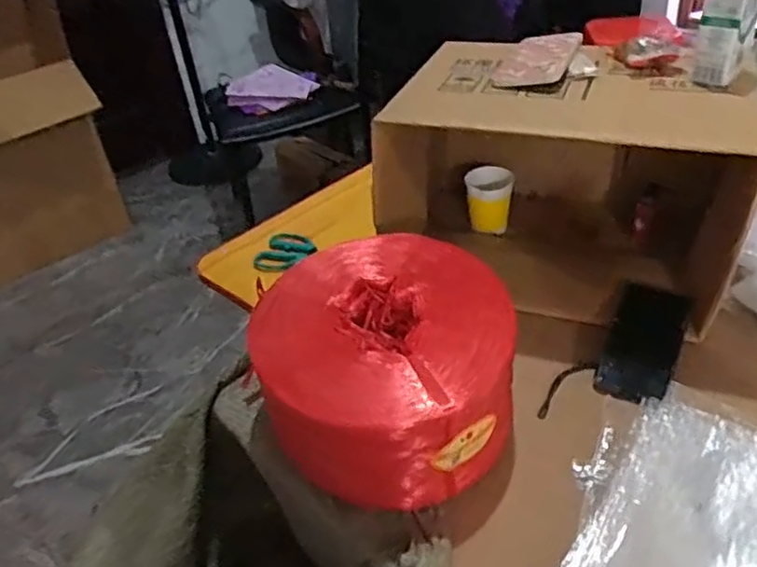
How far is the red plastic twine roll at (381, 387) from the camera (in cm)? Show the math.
Edge pixels: (381, 234), (381, 509)
Actual size ≈ 28.7 cm
Apparent size = 509 − 234 = 275 px
Focal length ≈ 640 px
Depth = focal length × actual size / apparent size = 640 × 28.7 / 275 = 66.8 cm
